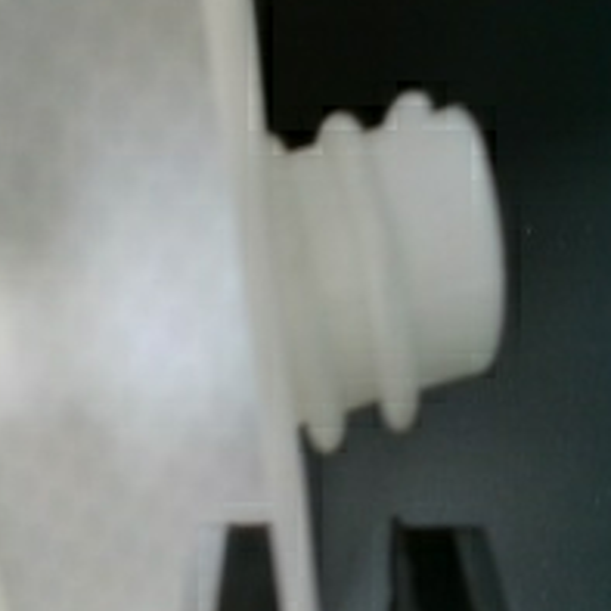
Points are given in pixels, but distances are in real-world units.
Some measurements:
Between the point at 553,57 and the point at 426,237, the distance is 3.8 centimeters.
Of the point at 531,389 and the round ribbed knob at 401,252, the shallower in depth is the round ribbed knob at 401,252.
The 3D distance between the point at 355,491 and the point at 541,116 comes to 5.9 centimeters.
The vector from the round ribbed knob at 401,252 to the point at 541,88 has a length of 4.0 centimeters.
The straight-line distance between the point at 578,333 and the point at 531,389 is 1.2 centimeters.
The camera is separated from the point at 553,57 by 9.7 centimeters.
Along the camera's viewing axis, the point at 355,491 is 11.0 centimeters out.
